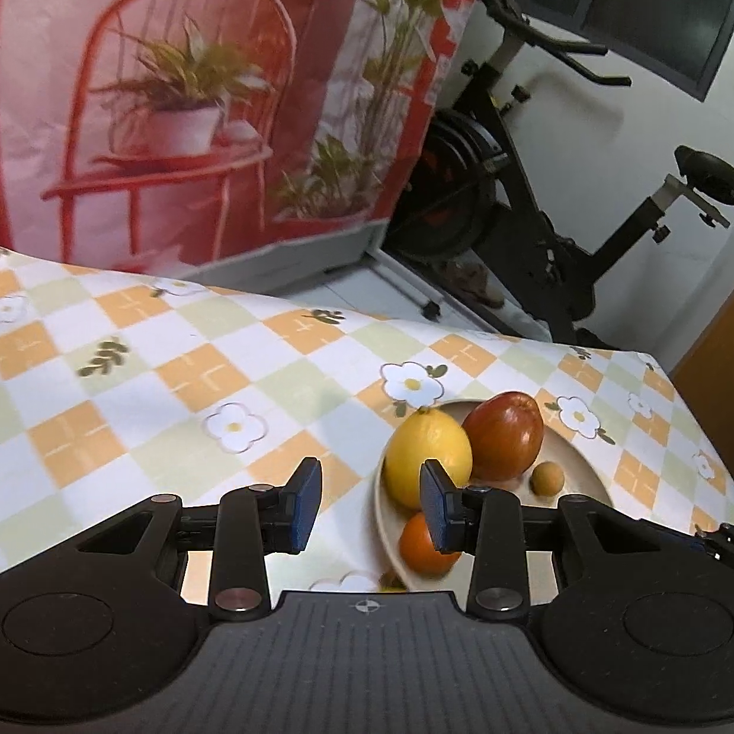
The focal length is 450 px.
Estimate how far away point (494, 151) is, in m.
1.087
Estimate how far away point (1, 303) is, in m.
0.297
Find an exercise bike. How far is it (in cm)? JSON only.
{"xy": [448, 214], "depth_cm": 125.9}
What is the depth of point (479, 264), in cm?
140.8
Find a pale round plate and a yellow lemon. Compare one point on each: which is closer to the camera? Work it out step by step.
Pale round plate: at (583, 478), depth ≈ 32.6 cm
Yellow lemon: at (428, 435), depth ≈ 26.1 cm
Comparison: 26.1 < 32.6
Closer to the camera: yellow lemon
